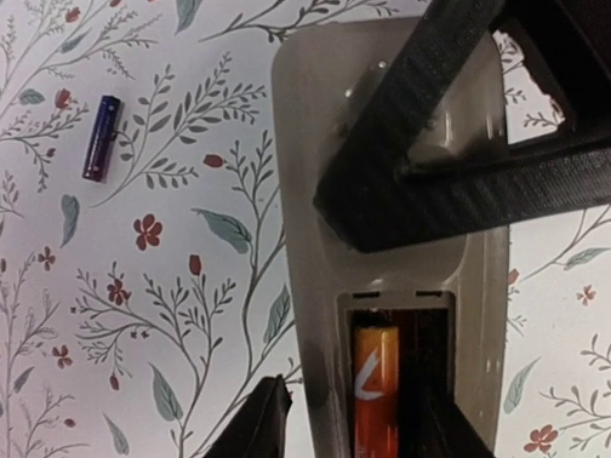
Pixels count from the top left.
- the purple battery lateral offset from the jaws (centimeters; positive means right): -12.2
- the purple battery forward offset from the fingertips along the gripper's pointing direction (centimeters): 10.9
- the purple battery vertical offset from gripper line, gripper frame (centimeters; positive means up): 3.2
